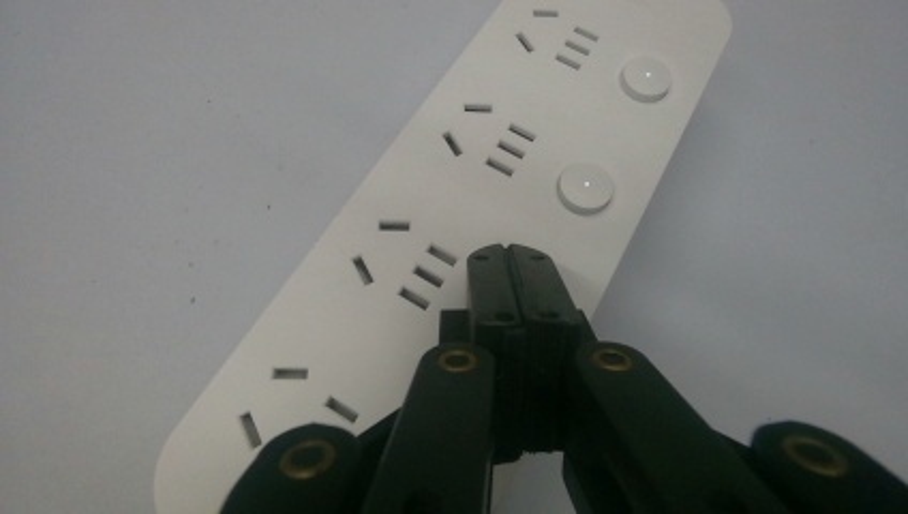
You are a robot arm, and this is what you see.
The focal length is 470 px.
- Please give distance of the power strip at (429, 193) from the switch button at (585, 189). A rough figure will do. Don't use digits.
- four centimetres
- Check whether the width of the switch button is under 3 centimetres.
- yes
